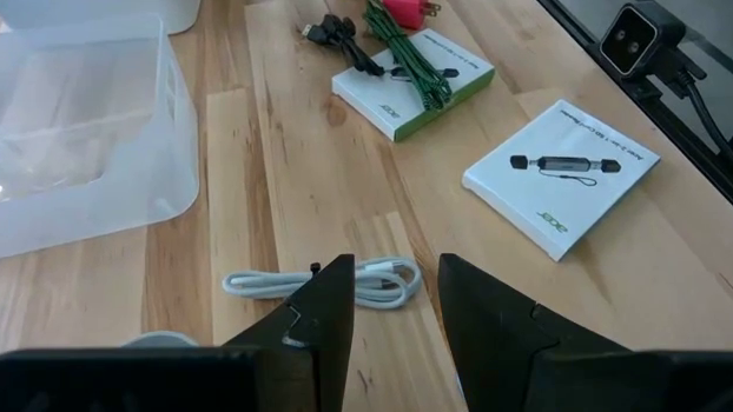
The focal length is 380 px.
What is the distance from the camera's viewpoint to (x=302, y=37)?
398mm

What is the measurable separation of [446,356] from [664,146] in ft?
0.802

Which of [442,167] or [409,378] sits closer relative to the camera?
[409,378]

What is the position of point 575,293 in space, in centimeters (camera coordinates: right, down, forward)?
(12.9, 5.4, 23.4)

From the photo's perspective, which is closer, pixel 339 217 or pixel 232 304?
pixel 232 304

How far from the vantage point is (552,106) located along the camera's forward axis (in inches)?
12.02

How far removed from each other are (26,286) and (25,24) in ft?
0.965

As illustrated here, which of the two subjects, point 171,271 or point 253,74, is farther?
point 253,74

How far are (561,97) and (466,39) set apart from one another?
11.5 cm

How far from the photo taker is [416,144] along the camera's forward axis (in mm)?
308

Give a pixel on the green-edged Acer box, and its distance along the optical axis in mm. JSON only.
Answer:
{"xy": [387, 97], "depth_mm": 318}

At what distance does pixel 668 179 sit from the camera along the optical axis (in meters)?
0.279

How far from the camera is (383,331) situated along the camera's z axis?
226 millimetres

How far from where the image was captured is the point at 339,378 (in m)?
0.077

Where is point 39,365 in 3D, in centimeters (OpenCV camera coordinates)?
(-2.9, 1.4, 3.4)

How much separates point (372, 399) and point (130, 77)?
36.8 cm

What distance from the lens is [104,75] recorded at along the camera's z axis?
14.73 inches

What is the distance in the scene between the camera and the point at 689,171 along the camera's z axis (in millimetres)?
282
